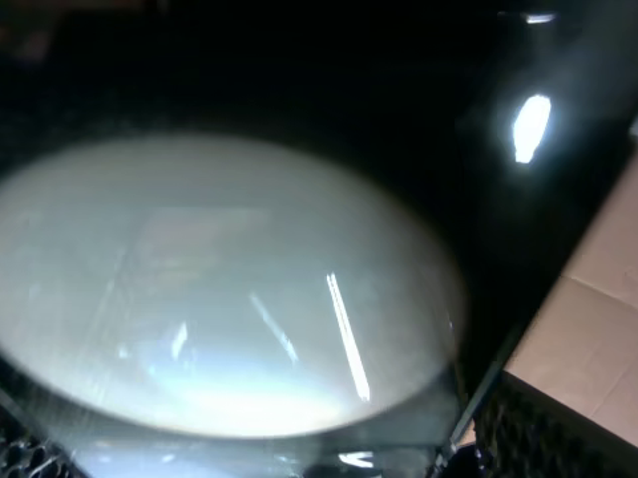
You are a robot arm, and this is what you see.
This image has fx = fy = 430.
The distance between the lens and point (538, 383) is 73.1 cm.
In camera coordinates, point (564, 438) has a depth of 7.1 cm.
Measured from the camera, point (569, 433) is 7.0 cm away.
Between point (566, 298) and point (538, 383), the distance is 14.9 cm.
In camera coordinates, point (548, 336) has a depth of 71.7 cm.
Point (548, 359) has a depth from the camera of 72.2 cm.
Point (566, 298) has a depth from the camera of 70.2 cm.
